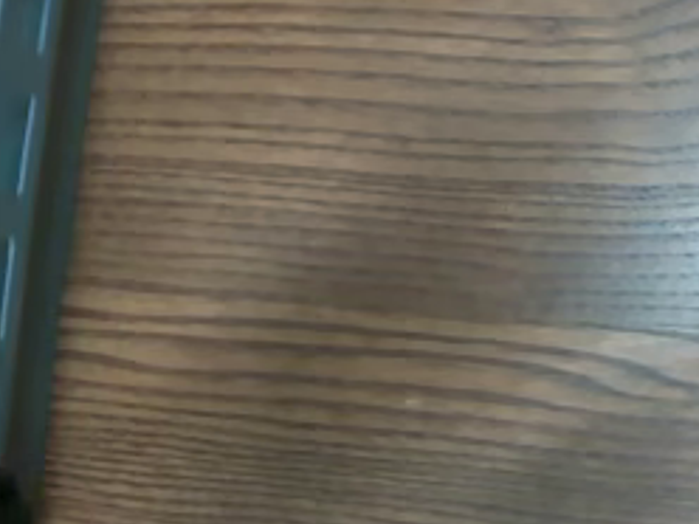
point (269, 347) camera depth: 27.4cm
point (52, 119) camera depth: 26.7cm
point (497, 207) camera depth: 25.6cm
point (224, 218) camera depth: 27.9cm
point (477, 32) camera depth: 25.9cm
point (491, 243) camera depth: 25.6cm
